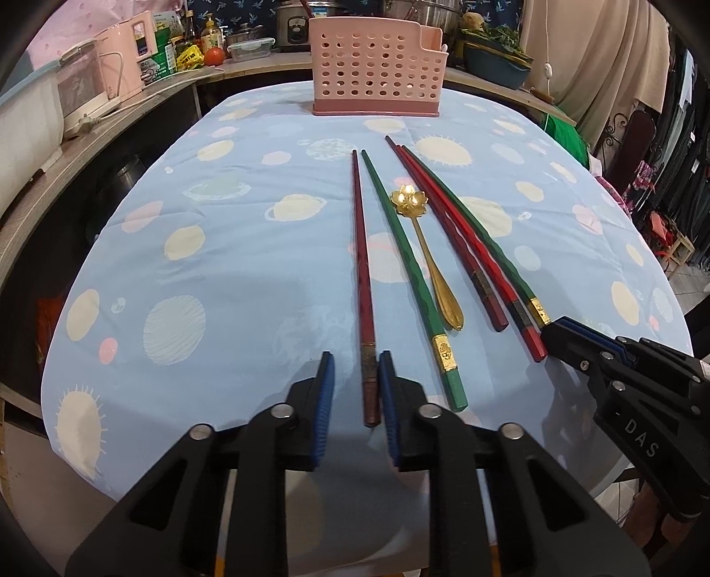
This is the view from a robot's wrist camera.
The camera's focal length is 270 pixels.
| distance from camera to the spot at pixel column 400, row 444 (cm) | 7 |
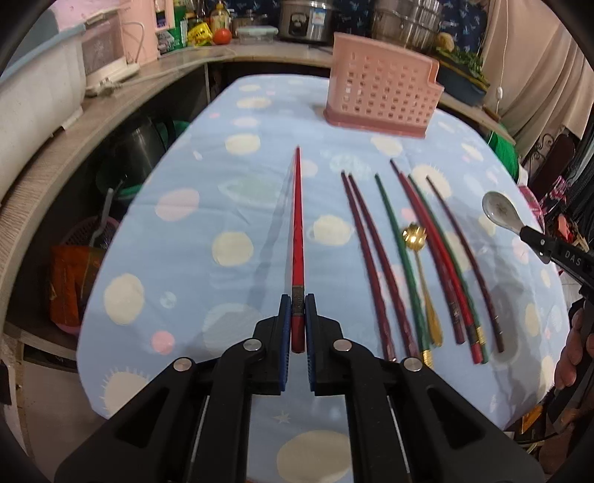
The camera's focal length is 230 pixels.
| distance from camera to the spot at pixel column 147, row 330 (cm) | 14 |
